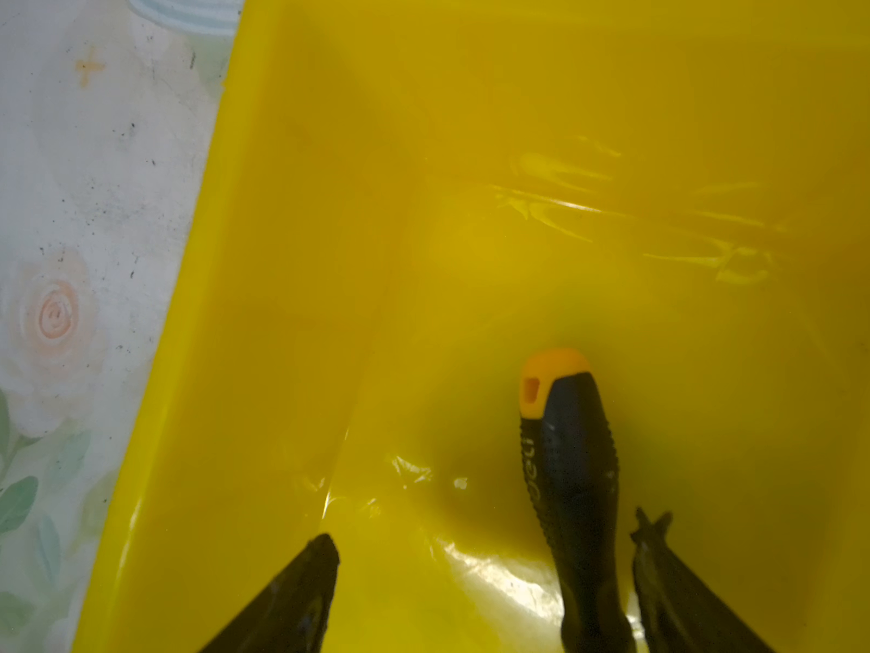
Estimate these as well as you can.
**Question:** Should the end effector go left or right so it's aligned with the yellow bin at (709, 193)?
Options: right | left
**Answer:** right

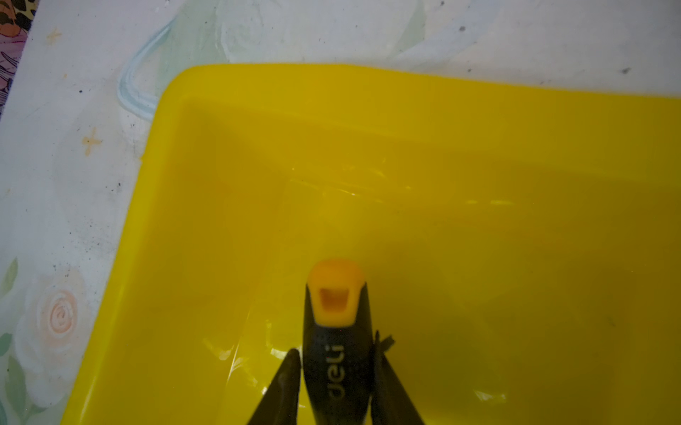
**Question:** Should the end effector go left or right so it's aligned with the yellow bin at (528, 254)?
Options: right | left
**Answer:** right

